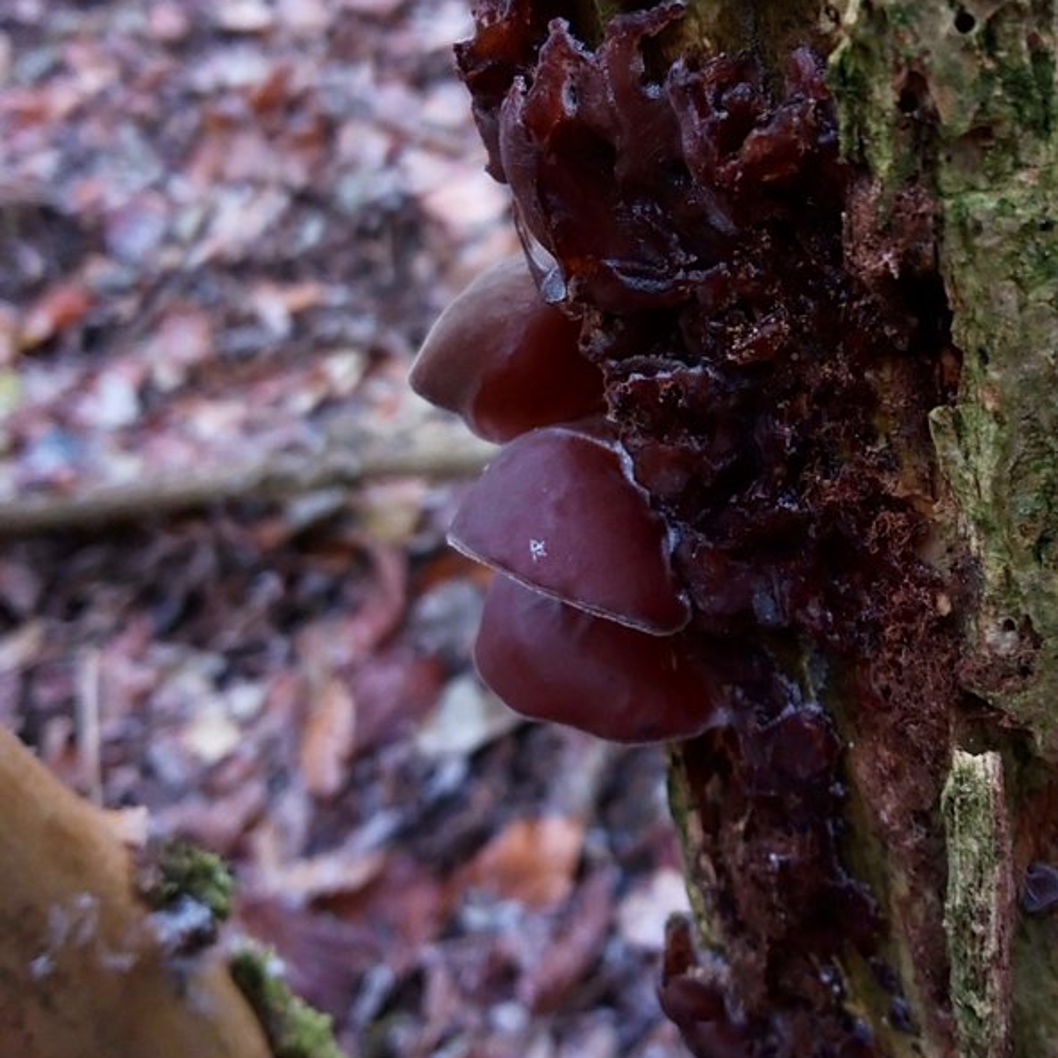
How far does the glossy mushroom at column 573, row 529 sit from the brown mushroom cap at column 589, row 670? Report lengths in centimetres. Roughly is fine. 3 cm.
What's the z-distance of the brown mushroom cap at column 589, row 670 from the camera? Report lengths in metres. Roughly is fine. 0.34 m.
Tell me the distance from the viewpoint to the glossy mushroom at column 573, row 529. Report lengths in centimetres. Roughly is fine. 32 cm.
